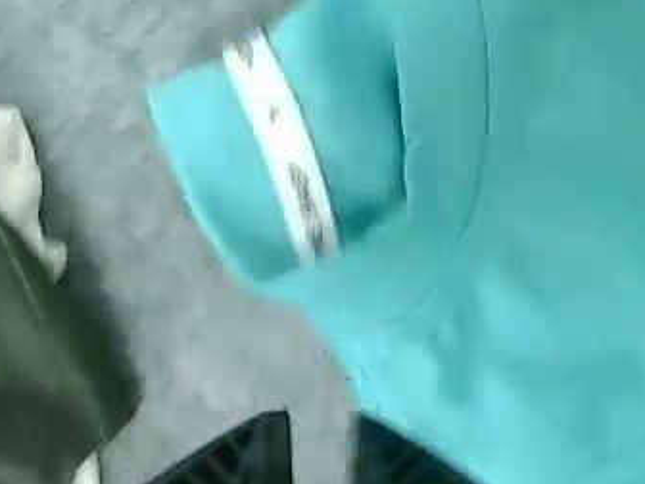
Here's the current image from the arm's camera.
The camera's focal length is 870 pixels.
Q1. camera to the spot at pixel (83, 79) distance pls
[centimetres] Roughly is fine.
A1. about 20 centimetres

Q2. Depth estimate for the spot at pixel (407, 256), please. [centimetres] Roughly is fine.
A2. about 18 centimetres

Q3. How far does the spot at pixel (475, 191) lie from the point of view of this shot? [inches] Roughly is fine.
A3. about 7 inches

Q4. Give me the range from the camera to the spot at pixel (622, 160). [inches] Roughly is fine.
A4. about 7 inches

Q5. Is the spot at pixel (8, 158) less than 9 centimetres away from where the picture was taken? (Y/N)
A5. N

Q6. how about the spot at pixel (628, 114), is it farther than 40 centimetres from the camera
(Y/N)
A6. N

